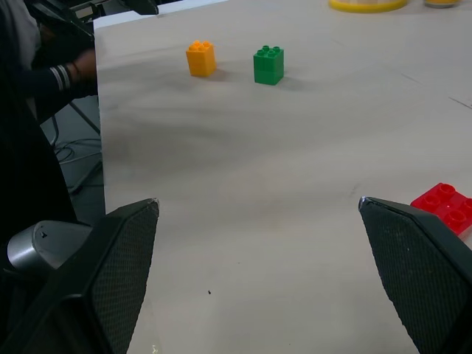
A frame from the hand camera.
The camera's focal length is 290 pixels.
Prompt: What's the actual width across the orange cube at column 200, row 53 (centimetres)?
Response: roughly 3.7 centimetres

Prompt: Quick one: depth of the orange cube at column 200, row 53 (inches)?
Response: The depth is 15.3 inches.

